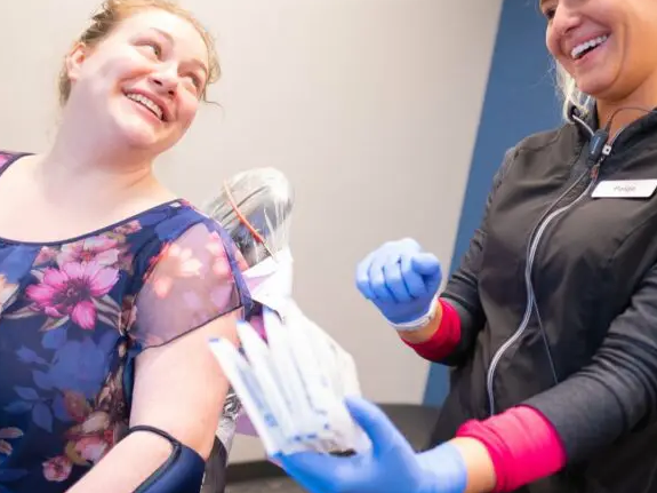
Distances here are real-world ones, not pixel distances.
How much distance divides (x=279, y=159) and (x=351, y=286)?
0.71m

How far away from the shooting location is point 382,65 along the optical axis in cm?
298

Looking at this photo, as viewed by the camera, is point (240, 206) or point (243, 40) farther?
point (243, 40)

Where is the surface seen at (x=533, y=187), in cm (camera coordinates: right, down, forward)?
(30, -9, 95)

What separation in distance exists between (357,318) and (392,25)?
1369mm

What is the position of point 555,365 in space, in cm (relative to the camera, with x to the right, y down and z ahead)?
(28, 15, 79)

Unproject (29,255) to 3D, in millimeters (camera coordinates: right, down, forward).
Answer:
(-437, 12, 1004)

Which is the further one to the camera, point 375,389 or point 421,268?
point 375,389

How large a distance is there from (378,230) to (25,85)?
1.59 metres

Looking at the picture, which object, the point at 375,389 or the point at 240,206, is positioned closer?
the point at 240,206

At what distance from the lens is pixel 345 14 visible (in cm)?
281

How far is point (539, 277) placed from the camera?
833 millimetres

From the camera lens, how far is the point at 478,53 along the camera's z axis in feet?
11.1

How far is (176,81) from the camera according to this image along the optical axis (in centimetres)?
114

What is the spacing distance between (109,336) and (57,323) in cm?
7

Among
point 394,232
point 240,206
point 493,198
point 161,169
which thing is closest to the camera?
point 493,198

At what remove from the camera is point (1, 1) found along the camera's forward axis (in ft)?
6.67

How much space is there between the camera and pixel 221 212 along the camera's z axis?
151cm

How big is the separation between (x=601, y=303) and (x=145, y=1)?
3.13ft

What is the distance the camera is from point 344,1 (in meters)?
2.80

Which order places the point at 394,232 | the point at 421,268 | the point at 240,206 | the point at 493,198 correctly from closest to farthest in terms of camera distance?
the point at 421,268
the point at 493,198
the point at 240,206
the point at 394,232

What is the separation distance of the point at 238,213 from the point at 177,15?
1.36ft

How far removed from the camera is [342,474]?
0.56 meters
